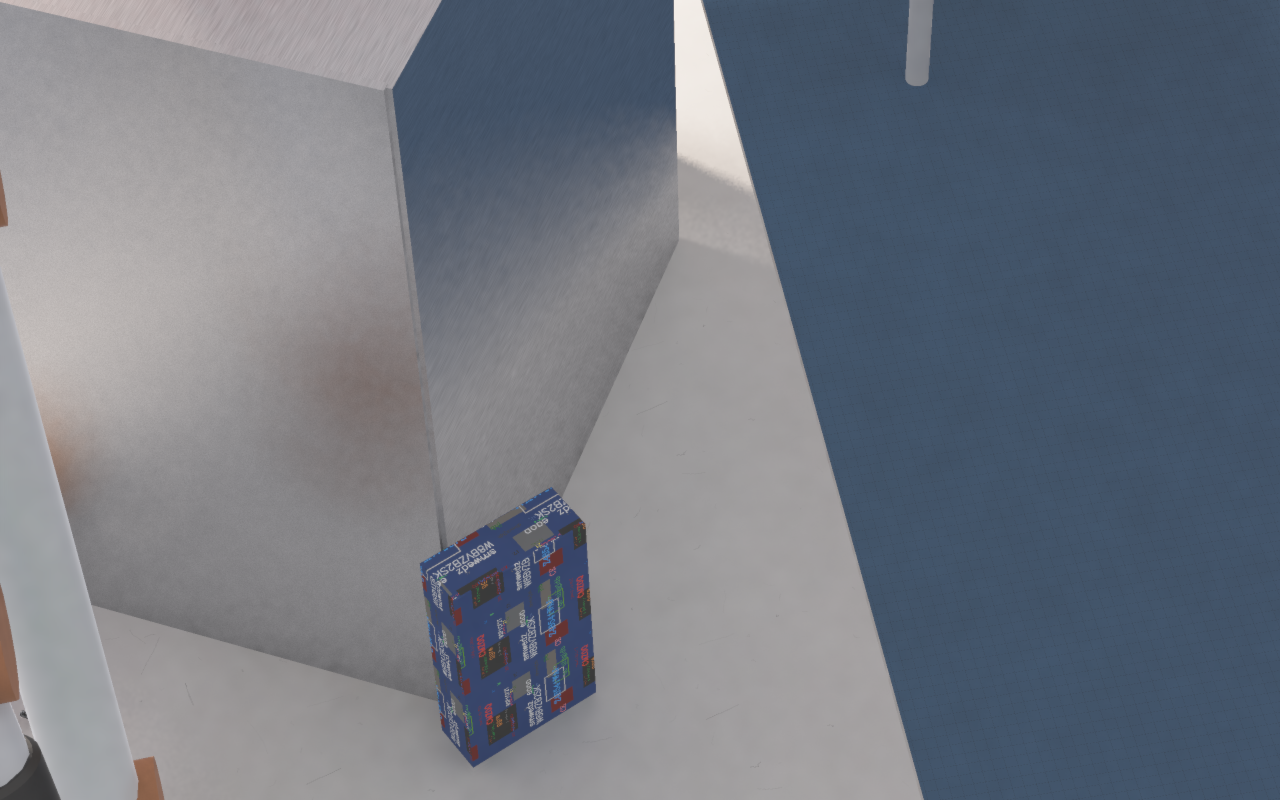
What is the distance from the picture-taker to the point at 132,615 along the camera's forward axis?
6.895 ft

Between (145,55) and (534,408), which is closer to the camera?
(145,55)

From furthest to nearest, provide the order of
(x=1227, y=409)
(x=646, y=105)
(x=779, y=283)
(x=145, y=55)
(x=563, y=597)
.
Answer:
(x=1227, y=409) > (x=779, y=283) > (x=646, y=105) > (x=563, y=597) > (x=145, y=55)

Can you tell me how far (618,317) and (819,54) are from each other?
164.7cm

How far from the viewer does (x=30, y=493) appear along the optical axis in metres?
1.615

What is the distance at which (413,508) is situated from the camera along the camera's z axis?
1.889 meters

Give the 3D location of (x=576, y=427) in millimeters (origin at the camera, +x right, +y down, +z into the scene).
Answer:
(-44, 19, 2150)

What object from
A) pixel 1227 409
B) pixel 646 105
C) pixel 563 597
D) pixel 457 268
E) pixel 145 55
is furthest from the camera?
pixel 1227 409

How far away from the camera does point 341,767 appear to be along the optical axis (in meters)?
2.020

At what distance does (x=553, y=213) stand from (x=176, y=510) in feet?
1.012

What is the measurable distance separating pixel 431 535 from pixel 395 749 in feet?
0.635

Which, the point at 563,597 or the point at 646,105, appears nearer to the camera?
the point at 563,597

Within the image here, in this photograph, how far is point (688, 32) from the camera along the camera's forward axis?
245.4 centimetres

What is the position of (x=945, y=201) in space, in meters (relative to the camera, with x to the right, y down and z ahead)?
(0.358, -0.233, 3.616)

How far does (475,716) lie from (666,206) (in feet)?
1.493

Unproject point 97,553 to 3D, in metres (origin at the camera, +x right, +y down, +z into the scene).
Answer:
(-0.361, 0.102, 2.055)

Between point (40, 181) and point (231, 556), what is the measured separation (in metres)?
0.336

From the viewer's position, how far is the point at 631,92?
207.5 centimetres

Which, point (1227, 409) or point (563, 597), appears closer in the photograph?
point (563, 597)

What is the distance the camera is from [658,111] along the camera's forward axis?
84.95 inches

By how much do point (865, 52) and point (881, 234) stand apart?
0.994 feet

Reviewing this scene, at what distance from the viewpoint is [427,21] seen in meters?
1.640

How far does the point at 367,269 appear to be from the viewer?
172.6cm
